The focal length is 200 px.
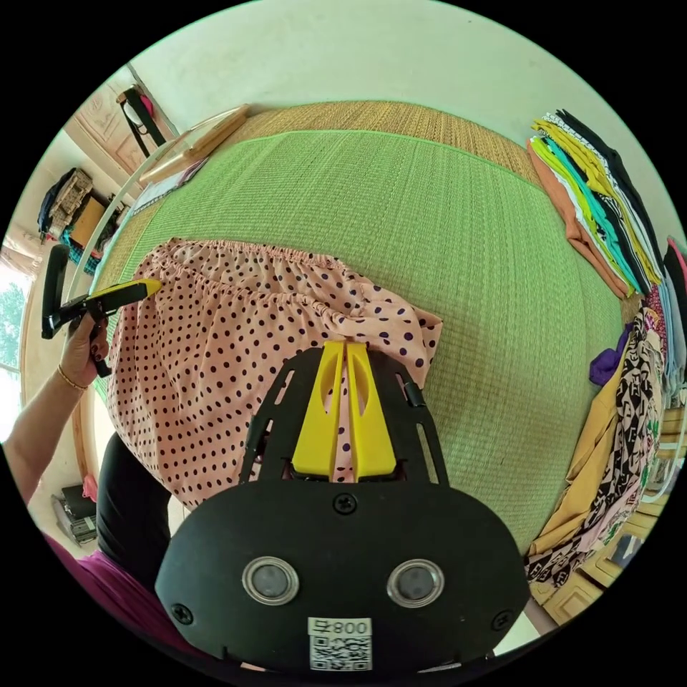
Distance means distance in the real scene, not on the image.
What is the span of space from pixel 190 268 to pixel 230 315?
13.3 cm

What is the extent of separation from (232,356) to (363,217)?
0.819 feet

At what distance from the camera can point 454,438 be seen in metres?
0.19

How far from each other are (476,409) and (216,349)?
0.31 m

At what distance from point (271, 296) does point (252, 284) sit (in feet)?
0.13

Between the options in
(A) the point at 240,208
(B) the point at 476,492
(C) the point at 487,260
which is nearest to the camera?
(B) the point at 476,492

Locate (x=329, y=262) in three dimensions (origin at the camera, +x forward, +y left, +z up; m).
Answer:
(0.212, 0.016, 0.096)

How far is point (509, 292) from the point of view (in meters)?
0.21

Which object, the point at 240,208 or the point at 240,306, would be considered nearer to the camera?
the point at 240,306

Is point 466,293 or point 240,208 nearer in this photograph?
point 466,293

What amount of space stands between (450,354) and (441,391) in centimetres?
4.1

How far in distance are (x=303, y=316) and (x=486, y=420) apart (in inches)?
9.29

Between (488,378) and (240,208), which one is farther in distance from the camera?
(240,208)

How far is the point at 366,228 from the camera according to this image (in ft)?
0.79

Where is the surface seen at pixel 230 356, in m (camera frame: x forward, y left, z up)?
(0.212, 0.133, -0.008)

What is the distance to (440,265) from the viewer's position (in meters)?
0.22

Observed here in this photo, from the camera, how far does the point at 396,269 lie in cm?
22.6

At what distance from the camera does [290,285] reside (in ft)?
0.71

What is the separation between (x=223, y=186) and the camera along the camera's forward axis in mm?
298

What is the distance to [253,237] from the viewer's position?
0.26 m

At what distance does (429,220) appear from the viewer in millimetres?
234

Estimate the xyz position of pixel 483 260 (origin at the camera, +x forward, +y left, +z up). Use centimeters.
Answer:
(21.7, -18.9, 12.0)

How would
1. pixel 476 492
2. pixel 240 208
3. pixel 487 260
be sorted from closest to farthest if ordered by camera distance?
1. pixel 476 492
2. pixel 487 260
3. pixel 240 208
